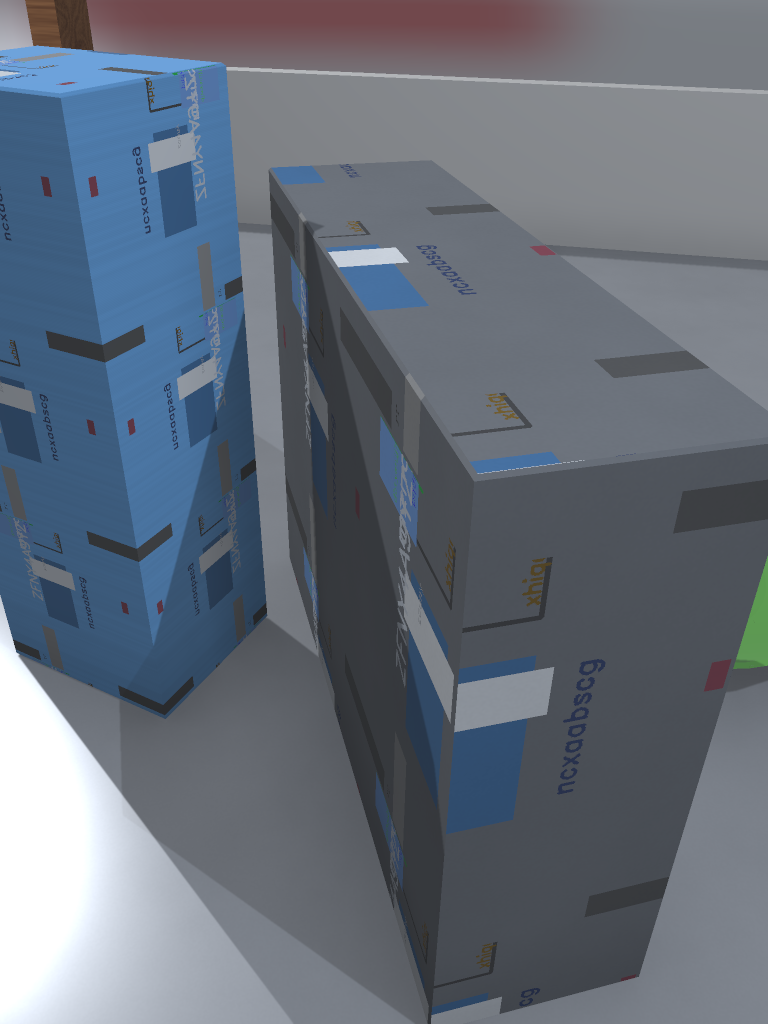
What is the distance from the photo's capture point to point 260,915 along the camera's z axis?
25.7 centimetres

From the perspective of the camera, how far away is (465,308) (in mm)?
199

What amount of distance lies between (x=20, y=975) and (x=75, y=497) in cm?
13.4

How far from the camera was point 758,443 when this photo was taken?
0.150 m

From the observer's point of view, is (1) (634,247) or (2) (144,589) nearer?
(2) (144,589)

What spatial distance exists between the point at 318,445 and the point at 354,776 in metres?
0.110

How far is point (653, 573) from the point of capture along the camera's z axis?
160mm

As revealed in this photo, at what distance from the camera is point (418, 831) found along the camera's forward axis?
0.696 ft

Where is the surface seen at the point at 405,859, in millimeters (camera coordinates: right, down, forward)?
(6, 89, 232)

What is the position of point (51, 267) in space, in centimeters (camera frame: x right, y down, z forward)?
(-8.7, -6.4, 23.5)

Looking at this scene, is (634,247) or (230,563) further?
(634,247)

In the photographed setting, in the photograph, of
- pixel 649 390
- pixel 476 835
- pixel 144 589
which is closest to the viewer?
pixel 649 390

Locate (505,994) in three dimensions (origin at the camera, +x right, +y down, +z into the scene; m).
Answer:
(0.031, 0.123, 0.229)

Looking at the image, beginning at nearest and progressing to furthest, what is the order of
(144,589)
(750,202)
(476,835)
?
(476,835) < (144,589) < (750,202)

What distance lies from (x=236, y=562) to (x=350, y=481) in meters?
0.109

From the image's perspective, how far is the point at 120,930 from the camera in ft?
0.829

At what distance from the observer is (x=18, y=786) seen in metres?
0.294

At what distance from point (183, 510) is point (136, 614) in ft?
0.123

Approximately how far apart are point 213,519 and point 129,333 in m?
0.082

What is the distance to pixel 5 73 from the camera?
232 millimetres

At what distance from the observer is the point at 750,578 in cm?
16.8

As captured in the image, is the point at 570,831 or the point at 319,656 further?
the point at 319,656

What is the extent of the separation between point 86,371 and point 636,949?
0.697 ft
